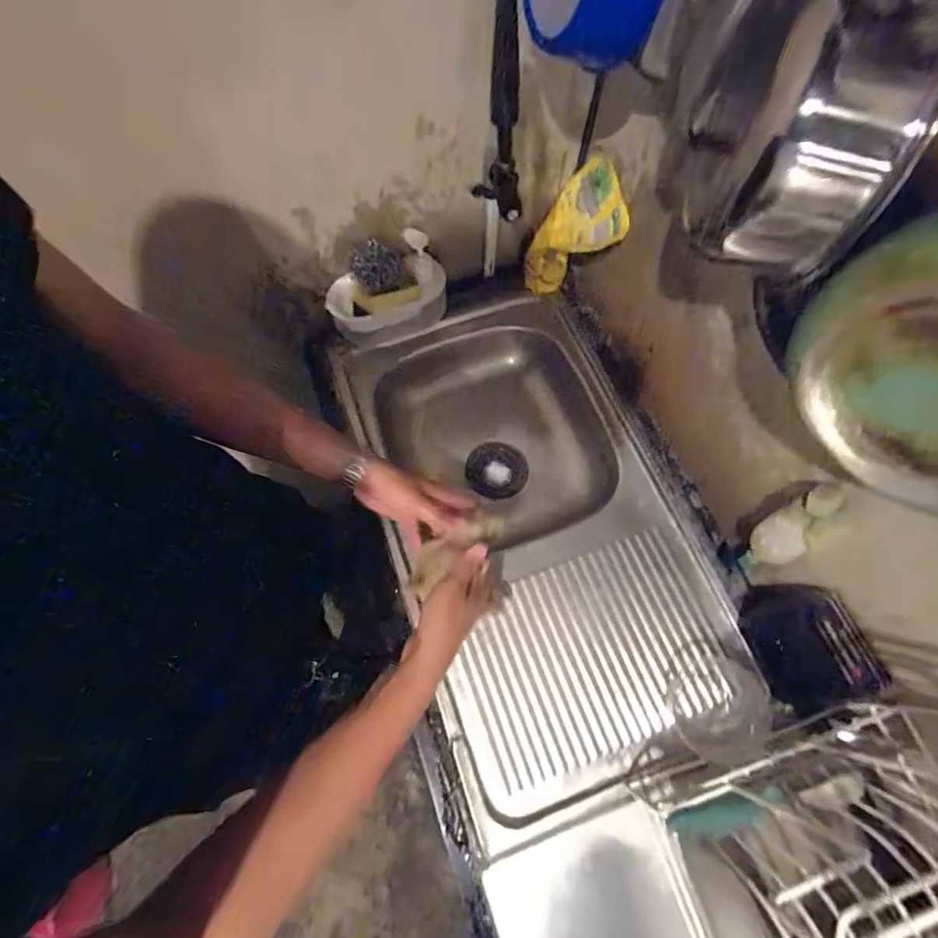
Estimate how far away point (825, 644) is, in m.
0.545
